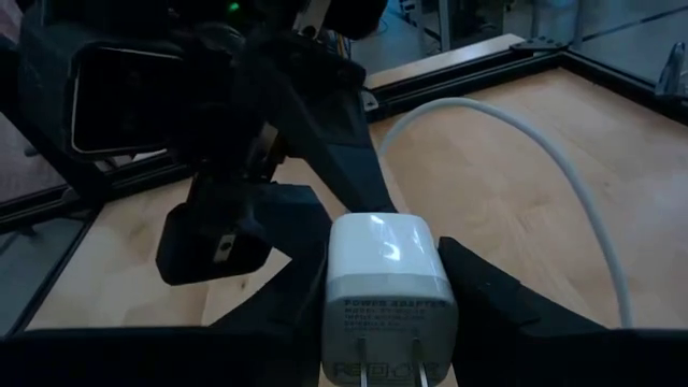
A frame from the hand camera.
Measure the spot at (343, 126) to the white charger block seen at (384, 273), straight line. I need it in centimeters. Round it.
Estimated: 7 cm.

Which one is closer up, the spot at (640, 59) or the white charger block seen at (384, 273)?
The white charger block seen at (384, 273).

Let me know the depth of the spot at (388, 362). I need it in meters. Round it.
Roughly 0.08 m from the viewpoint.

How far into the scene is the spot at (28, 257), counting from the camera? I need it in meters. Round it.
I'd estimate 0.46 m.

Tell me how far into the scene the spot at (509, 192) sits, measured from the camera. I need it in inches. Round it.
Close to 13 in.

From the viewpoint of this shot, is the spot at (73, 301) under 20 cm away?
no

